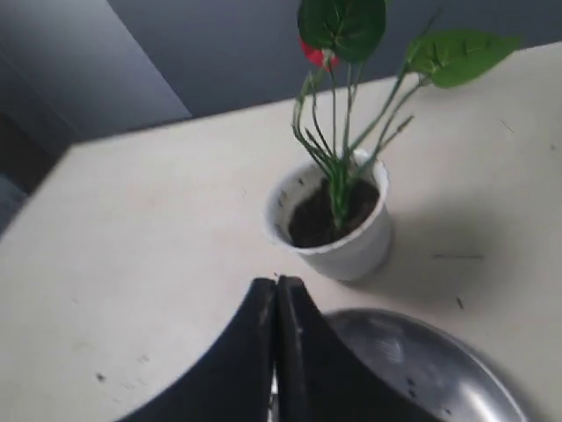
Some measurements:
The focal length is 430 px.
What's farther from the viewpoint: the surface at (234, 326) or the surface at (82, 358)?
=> surface at (82, 358)
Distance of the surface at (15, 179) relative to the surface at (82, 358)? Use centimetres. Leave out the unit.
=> 133.0
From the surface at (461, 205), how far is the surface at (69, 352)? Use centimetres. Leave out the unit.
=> 49.9
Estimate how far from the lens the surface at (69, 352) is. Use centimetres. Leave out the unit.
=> 55.3
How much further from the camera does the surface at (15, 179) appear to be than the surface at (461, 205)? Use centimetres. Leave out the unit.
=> 118.7
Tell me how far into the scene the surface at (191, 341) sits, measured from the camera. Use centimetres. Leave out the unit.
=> 47.1
